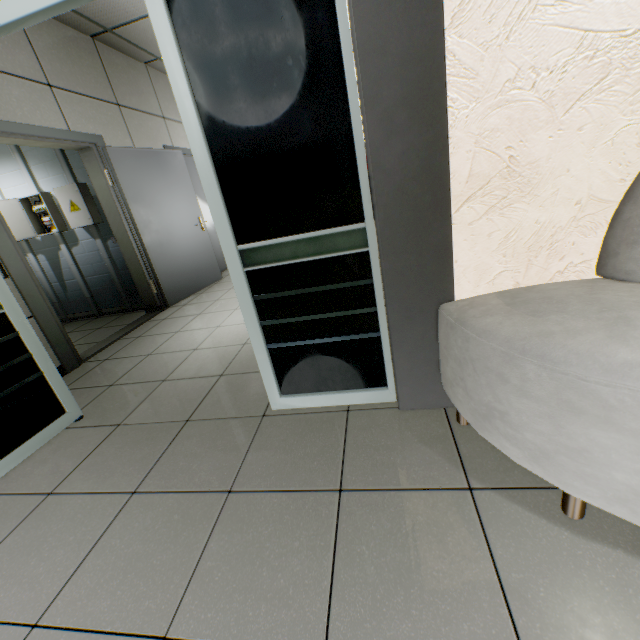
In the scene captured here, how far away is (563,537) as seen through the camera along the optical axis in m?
1.01

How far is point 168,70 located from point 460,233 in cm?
134

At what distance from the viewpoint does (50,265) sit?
15.4ft

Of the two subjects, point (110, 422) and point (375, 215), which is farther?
point (110, 422)

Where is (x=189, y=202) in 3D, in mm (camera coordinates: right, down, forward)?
(-2006, -1806, 4918)

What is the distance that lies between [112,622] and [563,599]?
1.36 m

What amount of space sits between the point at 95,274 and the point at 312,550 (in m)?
5.02

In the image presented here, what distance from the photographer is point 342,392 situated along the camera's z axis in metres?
1.79

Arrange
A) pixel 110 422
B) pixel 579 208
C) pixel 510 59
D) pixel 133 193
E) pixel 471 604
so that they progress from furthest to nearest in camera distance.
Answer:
pixel 133 193 > pixel 110 422 > pixel 579 208 > pixel 510 59 > pixel 471 604

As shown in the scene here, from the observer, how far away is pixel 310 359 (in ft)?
5.77

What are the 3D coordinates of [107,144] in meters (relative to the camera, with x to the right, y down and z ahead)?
(-2.57, -2.12, 3.87)

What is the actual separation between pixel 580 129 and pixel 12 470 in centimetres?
320

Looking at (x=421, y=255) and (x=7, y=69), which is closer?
(x=421, y=255)

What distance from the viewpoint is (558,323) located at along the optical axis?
0.96m

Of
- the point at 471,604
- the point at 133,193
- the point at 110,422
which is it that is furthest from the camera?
the point at 133,193

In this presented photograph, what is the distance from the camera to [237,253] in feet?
5.07

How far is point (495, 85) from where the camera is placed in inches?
43.8

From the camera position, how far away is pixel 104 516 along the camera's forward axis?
143 cm

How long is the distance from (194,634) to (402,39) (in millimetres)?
2002

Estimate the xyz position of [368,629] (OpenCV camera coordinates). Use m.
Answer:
(0.14, 0.87, 0.90)

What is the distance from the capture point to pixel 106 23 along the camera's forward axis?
362cm

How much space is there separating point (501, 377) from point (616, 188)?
86 cm

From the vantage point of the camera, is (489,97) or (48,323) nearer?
(489,97)
